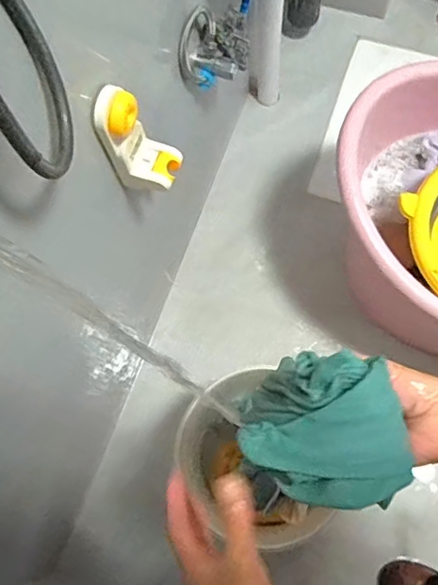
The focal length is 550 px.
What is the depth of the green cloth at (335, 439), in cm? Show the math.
Endpoints: (236, 437), (409, 437)
Physical size ≈ 12.6 cm
Size in the image = 409 - 236 = 173 px
Distance from the camera = focal length × physical size / size in the image = 550 × 12.6 / 173 = 40.1 cm
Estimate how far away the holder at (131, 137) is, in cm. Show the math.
Endpoints: (95, 98), (170, 189)
Physical size ≈ 14.4 cm
Size in the image = √((170 - 95)² + (189 - 98)²) = 118 px
Distance from the camera = focal length × physical size / size in the image = 550 × 14.4 / 118 = 67.1 cm
